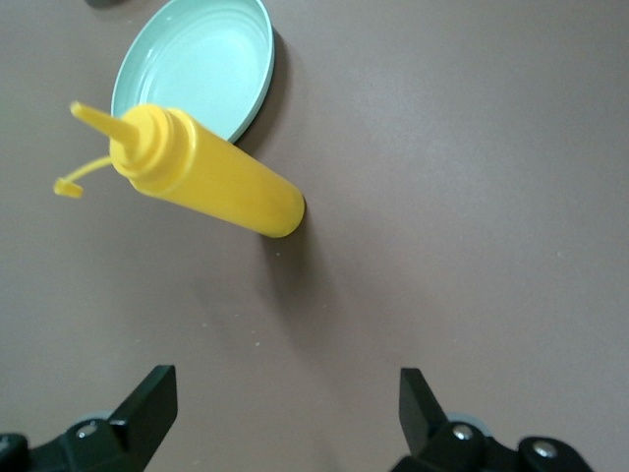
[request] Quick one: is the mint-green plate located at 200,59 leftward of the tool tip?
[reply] Yes
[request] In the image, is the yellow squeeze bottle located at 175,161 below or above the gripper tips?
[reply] Above
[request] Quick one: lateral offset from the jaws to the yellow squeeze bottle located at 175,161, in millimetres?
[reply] Left 57 millimetres
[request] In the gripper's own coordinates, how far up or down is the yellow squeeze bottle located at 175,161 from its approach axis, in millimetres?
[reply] Up 93 millimetres
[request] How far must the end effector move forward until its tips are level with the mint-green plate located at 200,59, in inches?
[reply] Approximately 9.9 inches
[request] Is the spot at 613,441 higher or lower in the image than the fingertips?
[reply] Lower
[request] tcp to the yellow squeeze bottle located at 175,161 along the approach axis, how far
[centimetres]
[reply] Approximately 2.9 centimetres
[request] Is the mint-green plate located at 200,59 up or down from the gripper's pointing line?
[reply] Up
